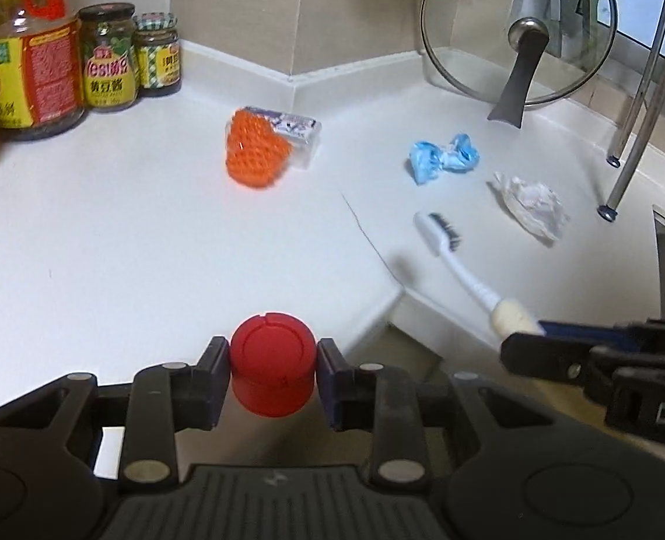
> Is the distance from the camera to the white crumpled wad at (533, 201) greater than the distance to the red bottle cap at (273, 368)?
Yes
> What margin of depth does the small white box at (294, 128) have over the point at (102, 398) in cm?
30.6 centimetres more distance.
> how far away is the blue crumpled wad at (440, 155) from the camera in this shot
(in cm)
It's roughly 43.3 centimetres from the lens.
